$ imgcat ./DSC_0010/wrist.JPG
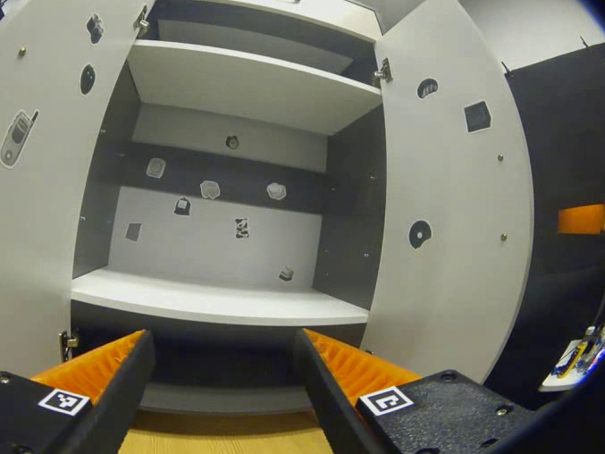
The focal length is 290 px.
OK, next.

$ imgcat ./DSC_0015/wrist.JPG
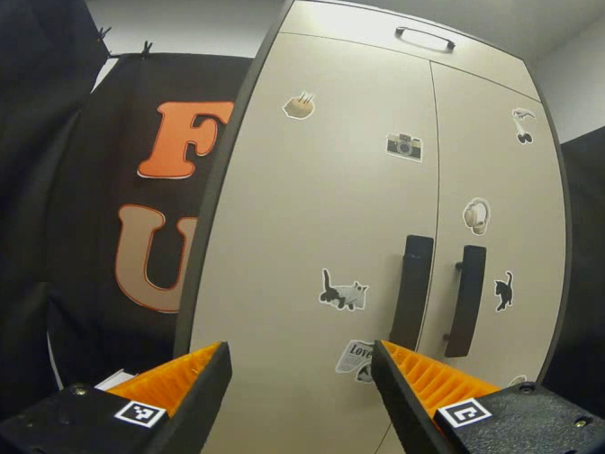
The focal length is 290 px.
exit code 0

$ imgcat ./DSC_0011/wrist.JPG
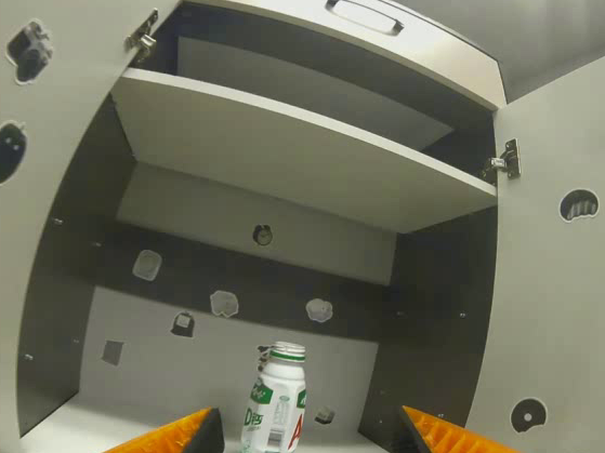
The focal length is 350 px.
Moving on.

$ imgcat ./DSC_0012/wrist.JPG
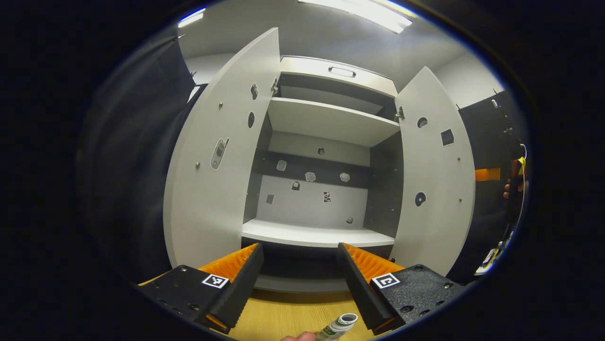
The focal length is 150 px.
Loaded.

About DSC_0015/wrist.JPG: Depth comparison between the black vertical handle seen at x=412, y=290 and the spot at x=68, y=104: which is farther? The spot at x=68, y=104, by depth.
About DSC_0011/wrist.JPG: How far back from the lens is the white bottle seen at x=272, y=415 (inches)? It's roughly 12.3 in from the lens.
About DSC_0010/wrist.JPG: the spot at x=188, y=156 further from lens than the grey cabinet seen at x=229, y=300 Yep.
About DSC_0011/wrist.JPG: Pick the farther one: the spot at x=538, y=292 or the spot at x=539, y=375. The spot at x=538, y=292, I'd say.
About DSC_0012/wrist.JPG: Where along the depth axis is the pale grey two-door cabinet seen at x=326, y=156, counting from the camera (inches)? Close to 27.2 in.
